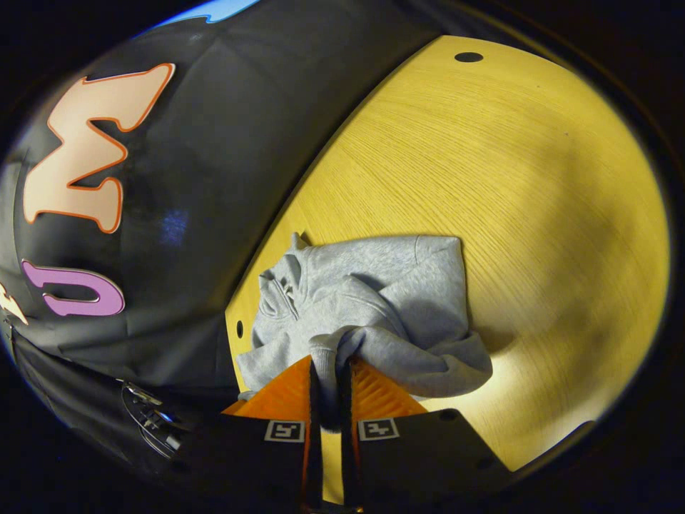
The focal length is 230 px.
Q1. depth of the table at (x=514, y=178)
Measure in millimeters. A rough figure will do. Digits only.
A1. 158

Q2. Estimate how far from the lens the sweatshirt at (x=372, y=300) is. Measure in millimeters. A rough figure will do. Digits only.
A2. 200

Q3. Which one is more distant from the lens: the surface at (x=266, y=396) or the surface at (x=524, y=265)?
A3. surface at (x=524, y=265)

